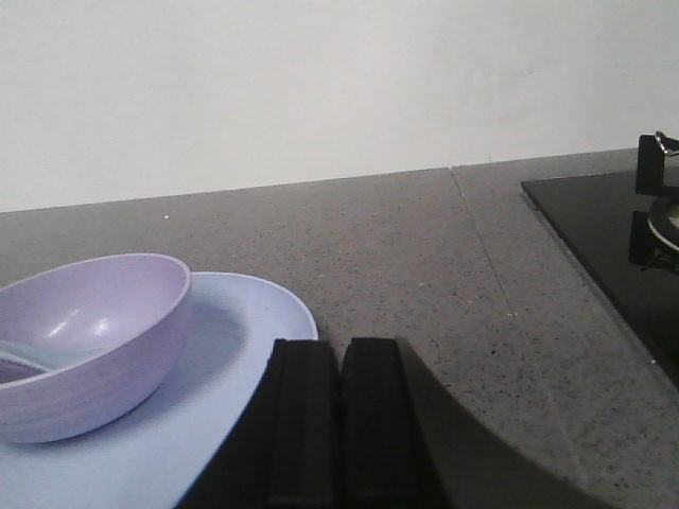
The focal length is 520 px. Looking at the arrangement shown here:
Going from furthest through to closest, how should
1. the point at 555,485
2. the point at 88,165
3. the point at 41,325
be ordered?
the point at 88,165 > the point at 41,325 > the point at 555,485

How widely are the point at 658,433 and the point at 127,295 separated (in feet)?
0.986

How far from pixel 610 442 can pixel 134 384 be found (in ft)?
0.718

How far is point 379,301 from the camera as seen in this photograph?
37.0cm

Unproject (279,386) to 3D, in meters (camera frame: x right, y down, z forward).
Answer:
(-0.010, 0.027, 0.094)

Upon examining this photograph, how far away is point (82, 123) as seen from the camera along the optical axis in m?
0.662

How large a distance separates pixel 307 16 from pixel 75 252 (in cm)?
35.5

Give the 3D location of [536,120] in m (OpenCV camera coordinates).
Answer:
(0.232, -0.137, 0.622)

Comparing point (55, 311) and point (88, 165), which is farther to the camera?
point (88, 165)

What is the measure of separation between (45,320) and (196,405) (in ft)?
0.395

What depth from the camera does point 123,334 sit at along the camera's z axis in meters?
0.335

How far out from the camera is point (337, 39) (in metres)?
0.601

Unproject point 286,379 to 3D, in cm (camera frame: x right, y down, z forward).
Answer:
(-0.9, 2.6, 9.6)

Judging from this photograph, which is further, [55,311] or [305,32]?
[305,32]

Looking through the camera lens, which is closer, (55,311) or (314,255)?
(55,311)

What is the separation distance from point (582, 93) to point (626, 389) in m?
0.438

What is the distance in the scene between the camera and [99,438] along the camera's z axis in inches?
10.51

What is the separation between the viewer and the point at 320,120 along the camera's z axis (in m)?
0.639

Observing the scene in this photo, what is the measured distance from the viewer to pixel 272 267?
44.3 cm

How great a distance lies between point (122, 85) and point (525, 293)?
526 mm

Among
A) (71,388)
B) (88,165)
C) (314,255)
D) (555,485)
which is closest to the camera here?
(555,485)

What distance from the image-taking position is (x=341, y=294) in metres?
0.387

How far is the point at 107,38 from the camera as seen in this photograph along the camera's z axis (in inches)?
24.39
